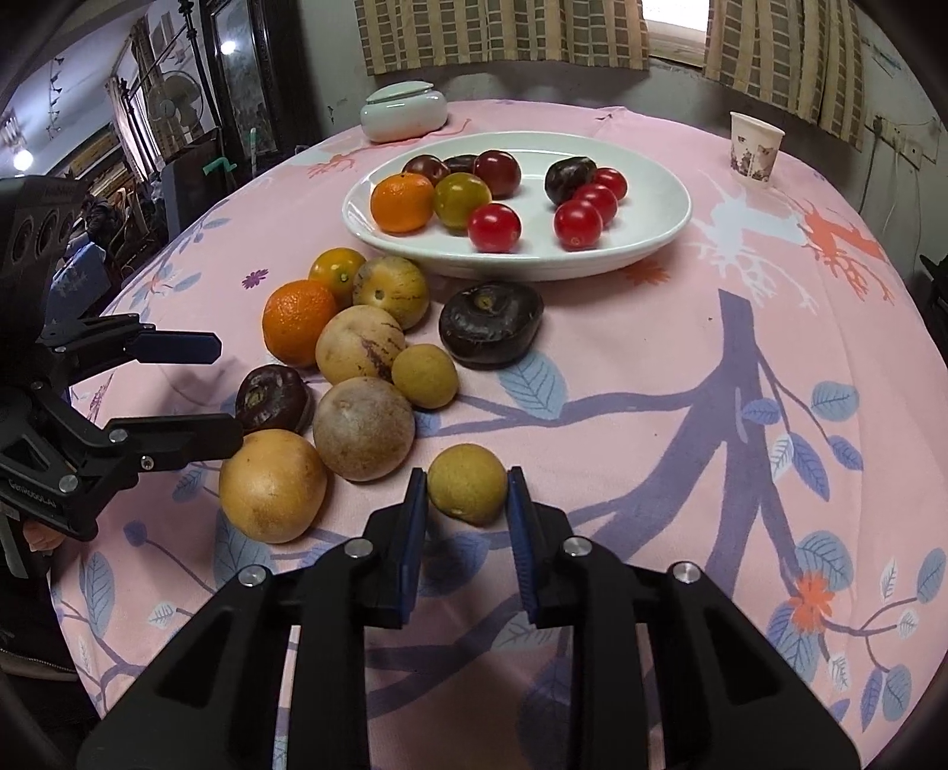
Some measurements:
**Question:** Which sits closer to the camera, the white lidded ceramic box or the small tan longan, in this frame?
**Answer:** Out of the white lidded ceramic box and the small tan longan, closest to the camera is the small tan longan.

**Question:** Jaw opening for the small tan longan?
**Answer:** A gripper closing on the small tan longan needs an opening of about 26 mm.

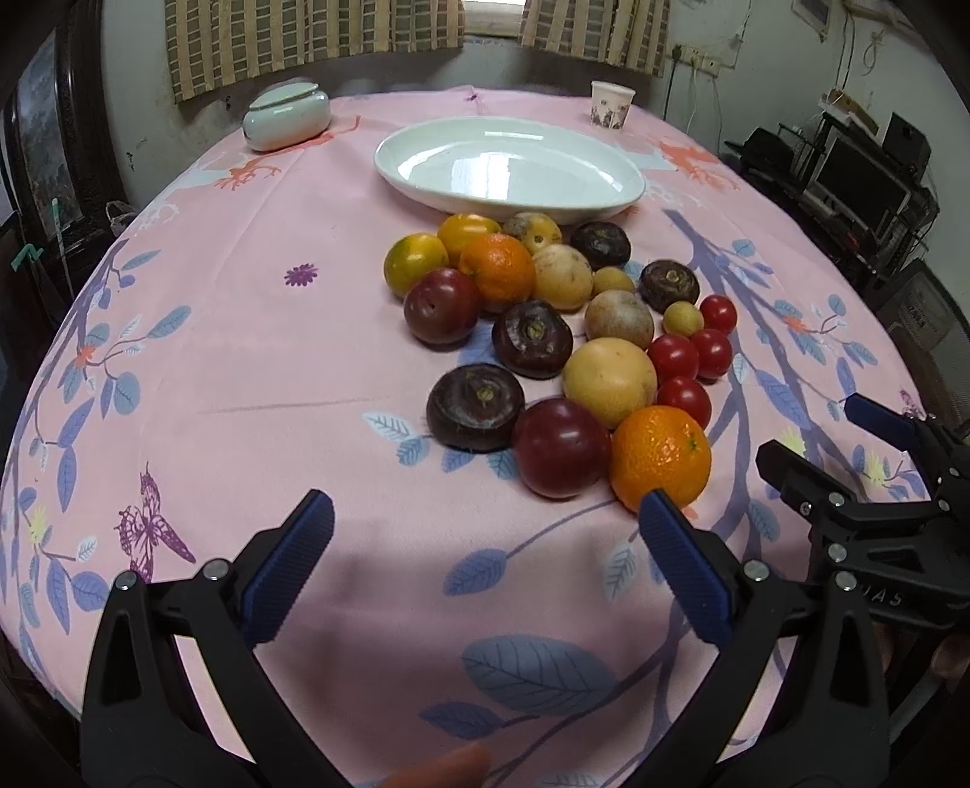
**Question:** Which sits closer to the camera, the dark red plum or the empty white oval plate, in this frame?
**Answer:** Out of the dark red plum and the empty white oval plate, closest to the camera is the dark red plum.

